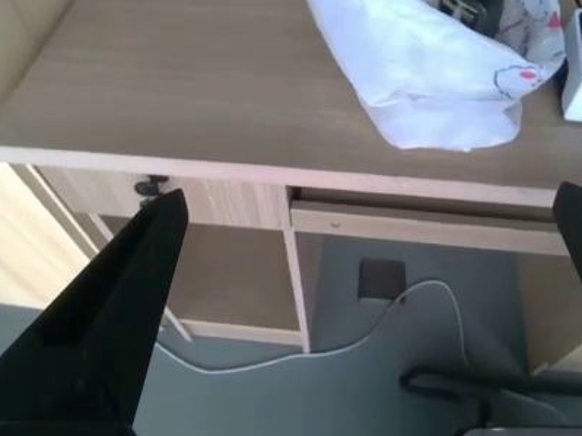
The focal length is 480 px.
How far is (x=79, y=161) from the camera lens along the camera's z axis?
523 millimetres

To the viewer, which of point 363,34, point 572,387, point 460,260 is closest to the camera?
point 363,34

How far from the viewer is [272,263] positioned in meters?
1.100

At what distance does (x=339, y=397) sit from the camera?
1.033 m

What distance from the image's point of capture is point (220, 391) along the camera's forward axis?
106.3cm

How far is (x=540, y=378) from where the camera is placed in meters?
1.033

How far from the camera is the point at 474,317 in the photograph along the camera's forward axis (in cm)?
111.0

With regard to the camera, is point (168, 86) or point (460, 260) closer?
point (168, 86)

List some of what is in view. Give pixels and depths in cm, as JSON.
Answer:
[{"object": "shopping bag", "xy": [419, 53], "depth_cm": 40.7}]

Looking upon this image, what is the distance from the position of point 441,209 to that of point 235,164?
0.252m

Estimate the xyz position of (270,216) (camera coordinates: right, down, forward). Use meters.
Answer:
(-0.023, -0.001, 0.597)

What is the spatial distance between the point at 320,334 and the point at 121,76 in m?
0.741

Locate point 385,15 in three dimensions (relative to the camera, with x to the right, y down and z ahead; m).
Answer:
(0.080, -0.169, 0.400)

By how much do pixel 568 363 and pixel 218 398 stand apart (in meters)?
0.728

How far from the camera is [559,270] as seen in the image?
0.933 meters

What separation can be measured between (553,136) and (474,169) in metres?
0.104

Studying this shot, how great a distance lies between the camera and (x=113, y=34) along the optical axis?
2.048ft

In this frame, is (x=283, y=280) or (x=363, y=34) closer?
(x=363, y=34)
